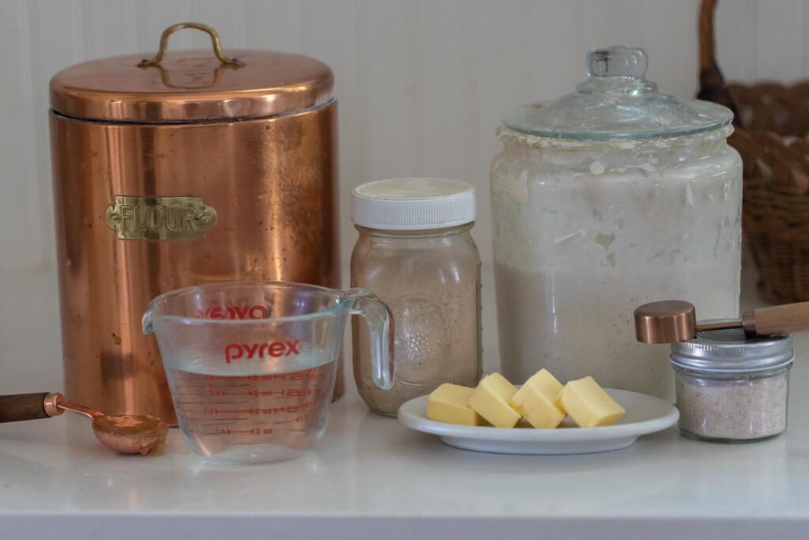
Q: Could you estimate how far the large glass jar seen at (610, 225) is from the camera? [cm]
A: That's 111.3 cm.
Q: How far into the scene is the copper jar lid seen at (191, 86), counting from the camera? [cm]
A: 111.8 cm from the camera.
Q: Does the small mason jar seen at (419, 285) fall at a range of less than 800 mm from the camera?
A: nope
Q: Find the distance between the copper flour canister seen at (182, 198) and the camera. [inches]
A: I'd say 43.5 in.
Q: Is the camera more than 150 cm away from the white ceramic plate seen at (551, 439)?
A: nope
